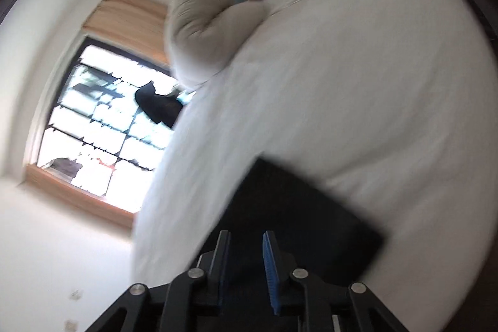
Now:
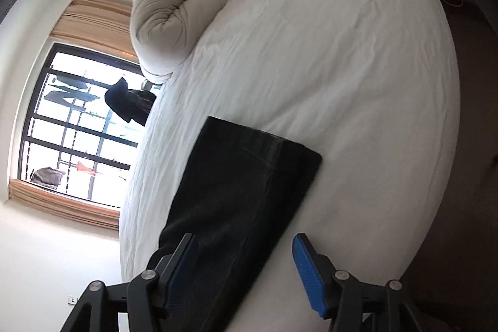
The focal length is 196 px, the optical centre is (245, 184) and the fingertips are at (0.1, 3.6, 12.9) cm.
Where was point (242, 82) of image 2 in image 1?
[296, 115]
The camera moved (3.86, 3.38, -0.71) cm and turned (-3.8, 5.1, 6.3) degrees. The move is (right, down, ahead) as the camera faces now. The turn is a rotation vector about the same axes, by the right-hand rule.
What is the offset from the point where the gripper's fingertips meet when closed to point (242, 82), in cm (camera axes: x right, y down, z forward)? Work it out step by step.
Same point in image 1: (296, 115)
Lens distortion: too large to triangulate
Depth by eye: about 24.6 cm
Right of the camera: about -0.4 cm
Down from the camera: about -14.3 cm
Offset = (right, down, depth) - fingertips = (-0.4, -14.3, 24.6) - (0.1, 3.6, 12.9) = (-0.5, -17.9, 11.7) cm
Would the fingertips close on that exact spot? no
